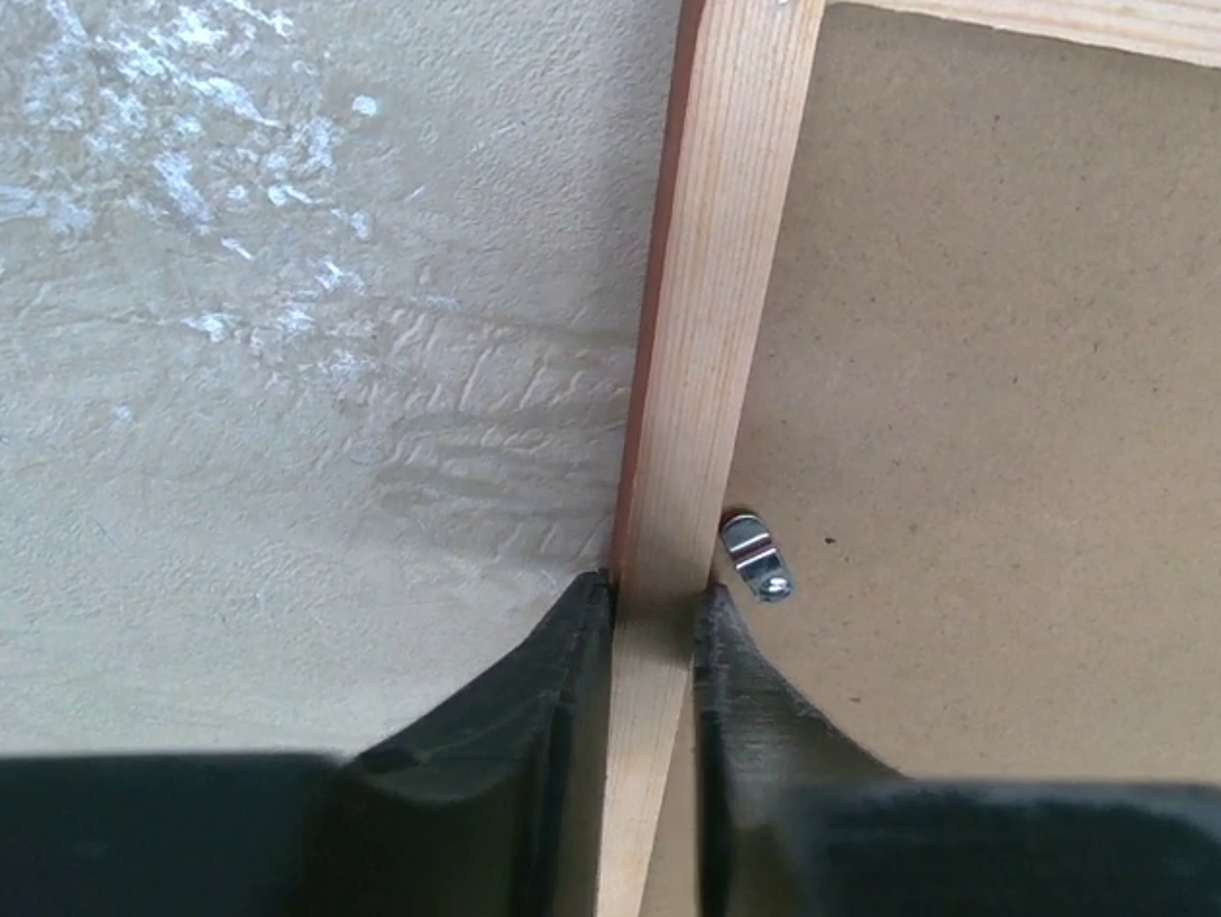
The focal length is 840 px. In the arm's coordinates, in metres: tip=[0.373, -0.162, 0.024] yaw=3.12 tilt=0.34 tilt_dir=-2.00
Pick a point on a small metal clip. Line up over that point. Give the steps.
Small metal clip: pixel (754, 555)
Where the gripper would land: (656, 595)
Offset right in the picture: about 0.018 m
Offset up in the picture: about 0.006 m
Picture right, in the arm's axes = (cos(yaw), sin(yaw)) = (cos(3.12), sin(3.12)) = (-1.000, 0.022)
Picture up, in the arm's axes = (-sin(yaw), cos(yaw)) = (-0.022, -1.000)
Move = offset right * picture right + offset up * picture up = 0.018 * (-1.000, 0.022) + 0.006 * (-0.022, -1.000) = (-0.018, -0.006) m
Goal = tip + move = (0.373, -0.162) + (-0.018, -0.006) = (0.355, -0.168) m
Distance to move = sqrt((-0.018)^2 + (-0.006)^2) = 0.019 m
Lined up to begin with (within 0.02 m)? 0.019 < 0.02, so yes
